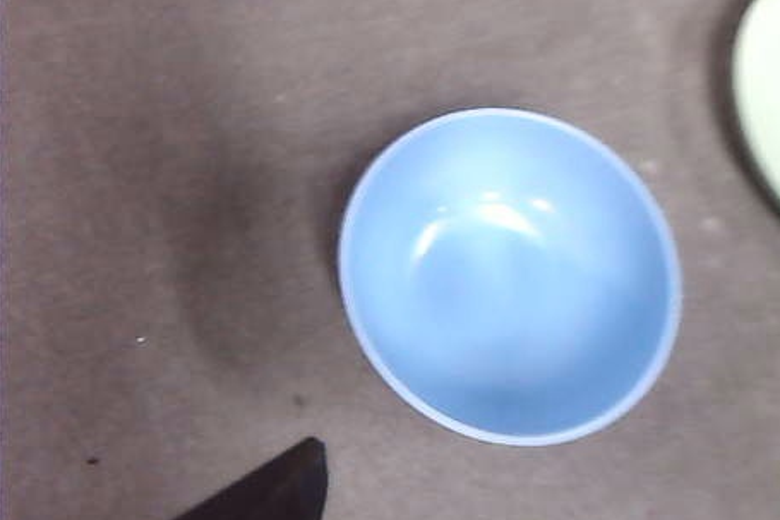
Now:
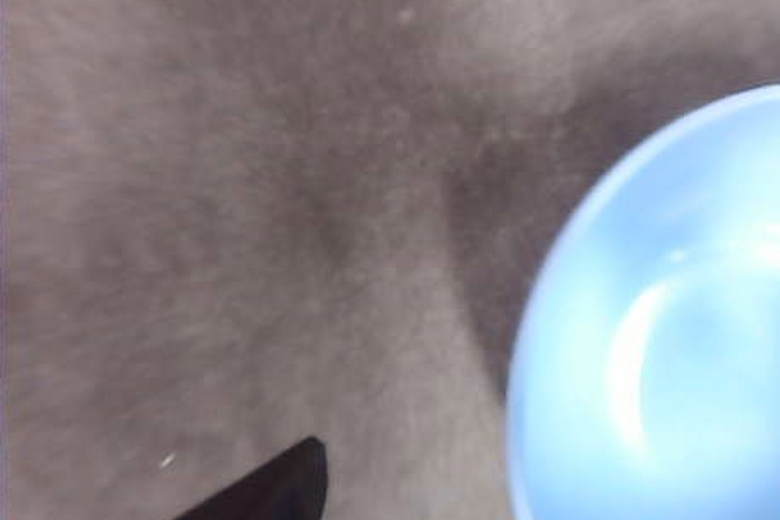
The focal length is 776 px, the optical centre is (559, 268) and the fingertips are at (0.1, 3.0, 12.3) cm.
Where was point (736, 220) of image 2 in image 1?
[463, 191]
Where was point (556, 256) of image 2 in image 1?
[351, 211]
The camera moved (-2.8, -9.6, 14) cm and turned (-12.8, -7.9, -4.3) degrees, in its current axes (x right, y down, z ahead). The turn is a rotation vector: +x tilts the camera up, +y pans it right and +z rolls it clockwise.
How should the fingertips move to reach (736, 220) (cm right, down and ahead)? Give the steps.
Match in image 1: (463, 191)
Lens distortion: small
With the camera's turn undone = (463, 191) rotated by (12.8, 7.9, 4.3) degrees = (582, 7)
Shift in y = 7 - 220 = -213 px
Pixels from centre = 7 - 268 = -261 px
Depth = (focal length * move down - pixels from centre * move ahead) / shift = (776 * (-9.6) - (-261) * 14) / (-213) = (-7449.6 - (-3654)) / (-213) = -3795.6 / (-213) = 17.8 cm
Right of the camera = (x - centre x) * depth / focal length = (736 - 559) * 17.8 / 776 = 4.1 cm
Down from the camera = (y - centre y) * depth / focal length = (220 - 268) * 17.8 / 776 = -1.1 cm
From the fingertips = (right, down, depth) - fingertips = (4.1, -1.1, 17.8) - (0.1, 3.0, 12.3) = (4.0, -4.1, 5.5) cm
If I closed now, would that point be between the fingertips? no
